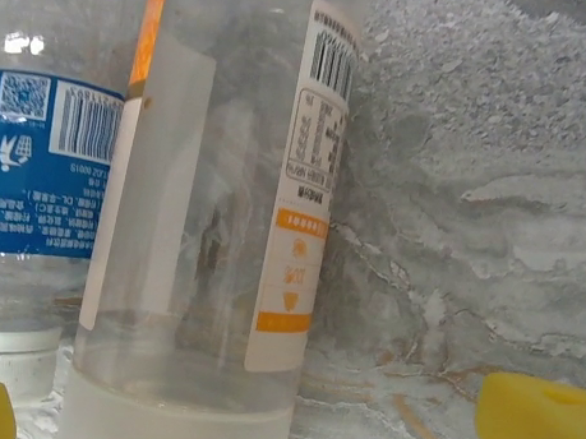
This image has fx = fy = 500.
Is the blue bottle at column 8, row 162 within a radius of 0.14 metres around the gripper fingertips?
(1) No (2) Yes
2
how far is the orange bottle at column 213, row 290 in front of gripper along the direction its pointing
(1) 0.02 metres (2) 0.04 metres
1
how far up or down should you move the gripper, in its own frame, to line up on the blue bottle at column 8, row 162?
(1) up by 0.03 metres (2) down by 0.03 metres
1
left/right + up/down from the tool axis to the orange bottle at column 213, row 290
Left by 0.01 metres, up by 0.01 metres.
